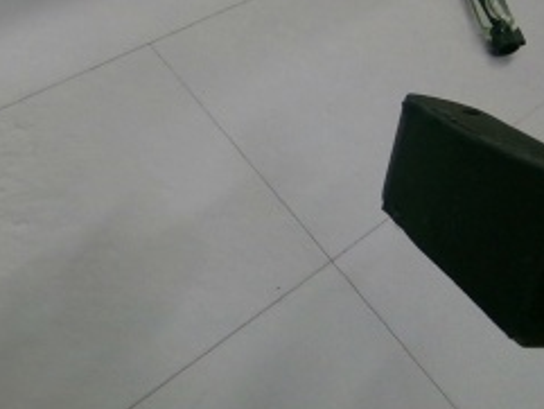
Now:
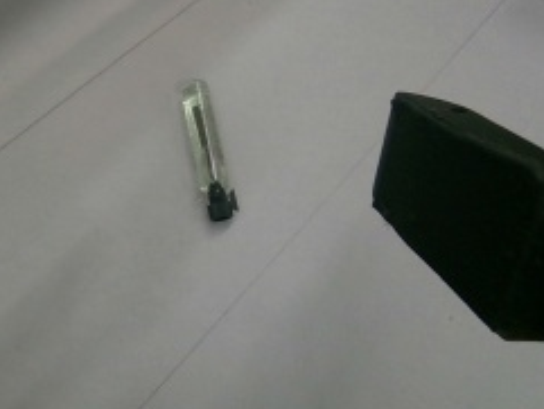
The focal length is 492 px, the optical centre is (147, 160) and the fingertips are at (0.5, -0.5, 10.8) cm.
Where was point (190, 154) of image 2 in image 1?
[465, 4]
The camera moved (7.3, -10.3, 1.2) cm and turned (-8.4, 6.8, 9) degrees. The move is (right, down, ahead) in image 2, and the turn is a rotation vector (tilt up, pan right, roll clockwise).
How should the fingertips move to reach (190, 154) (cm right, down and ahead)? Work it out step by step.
Match in image 1: (465, 4)
Lens distortion: small
Without the rotation = (465, 4) rotated by (8.4, -6.8, -9) degrees = (372, -111)
Disparity in y = -111 - 154 = -265 px
Pixels from centre = -111 - 160 = -271 px
Depth = (focal length * move down - pixels from centre * move ahead) / disparity = (492 * (-10.3) - (-271) * 1.2) / (-265) = (-5067.6 - (-325.2)) / (-265) = -4742.4 / (-265) = 17.9 cm
Right of the camera = (x - centre x) * depth / focal length = (190 - 147) * 17.9 / 492 = 1.6 cm
Down from the camera = (y - centre y) * depth / focal length = (154 - 160) * 17.9 / 492 = -0.2 cm
Offset = (right, down, depth) - fingertips = (1.6, -0.2, 17.9) - (0.5, -0.5, 10.8) = (1.1, 0.3, 7.1) cm
Would closing now pinch that exact spot? no
